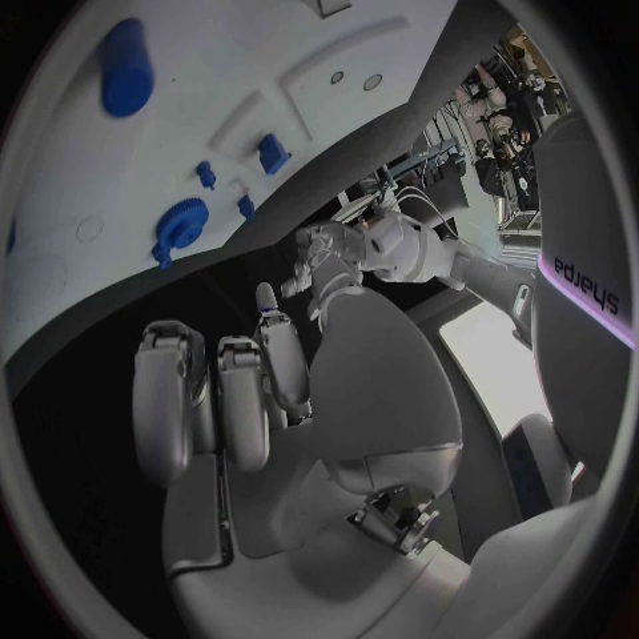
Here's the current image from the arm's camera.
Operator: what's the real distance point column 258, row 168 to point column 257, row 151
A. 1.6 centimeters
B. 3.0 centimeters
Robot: B. 3.0 centimeters
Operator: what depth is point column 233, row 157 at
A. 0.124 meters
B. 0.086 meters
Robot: A. 0.124 meters
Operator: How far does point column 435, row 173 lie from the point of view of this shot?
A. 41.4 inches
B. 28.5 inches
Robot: A. 41.4 inches
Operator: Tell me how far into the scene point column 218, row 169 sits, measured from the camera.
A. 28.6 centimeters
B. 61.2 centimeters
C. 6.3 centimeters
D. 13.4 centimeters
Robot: D. 13.4 centimeters
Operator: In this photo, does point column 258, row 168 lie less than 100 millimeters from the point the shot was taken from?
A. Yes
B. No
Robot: B. No
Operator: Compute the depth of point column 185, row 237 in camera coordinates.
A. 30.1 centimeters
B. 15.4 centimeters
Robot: B. 15.4 centimeters
